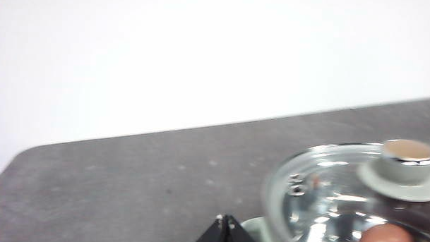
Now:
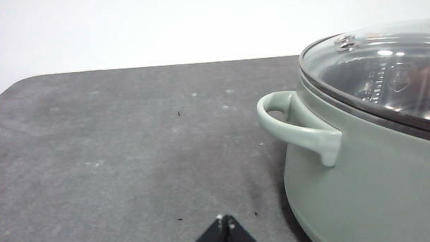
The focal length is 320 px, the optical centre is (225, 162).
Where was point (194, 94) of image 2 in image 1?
[182, 168]
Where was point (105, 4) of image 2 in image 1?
[99, 84]
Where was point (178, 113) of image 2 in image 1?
[168, 191]
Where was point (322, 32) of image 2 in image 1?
[294, 98]
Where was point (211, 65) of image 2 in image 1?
[196, 132]
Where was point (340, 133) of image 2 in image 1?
out of view
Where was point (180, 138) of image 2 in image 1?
[170, 220]
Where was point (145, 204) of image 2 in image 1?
out of view
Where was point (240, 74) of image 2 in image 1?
[222, 142]
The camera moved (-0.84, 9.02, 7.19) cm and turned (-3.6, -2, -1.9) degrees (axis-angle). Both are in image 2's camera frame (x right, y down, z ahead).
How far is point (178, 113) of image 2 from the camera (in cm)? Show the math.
In image 1: (168, 191)
Lens distortion: small
Corrected for the turn = (168, 191) rotated by (3.6, 2, 1.9) degrees = (179, 169)
Disparity in y = 169 - 113 = 56 px
Pixels from centre = 169 - 162 = 7 px
Depth = (focal length * move down - pixels from centre * move ahead) / disparity = (320 * 9.02 - 7 * 7.19) / 56 = (2886.4 - 50.33) / 56 = 2836.07 / 56 = 50.6 cm
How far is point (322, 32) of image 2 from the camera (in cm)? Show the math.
In image 1: (294, 98)
Lens distortion: small
Corrected for the turn = (294, 98) rotated by (3.6, 2, 1.9) degrees = (309, 79)
Disparity in y = 79 - 32 = 47 px
Pixels from centre = 79 - 162 = -83 px
Depth = (focal length * move down - pixels from centre * move ahead) / disparity = (320 * 9.02 - (-83) * 7.19) / 47 = (2886.4 - (-596.77)) / 47 = 3483.17 / 47 = 74.1 cm
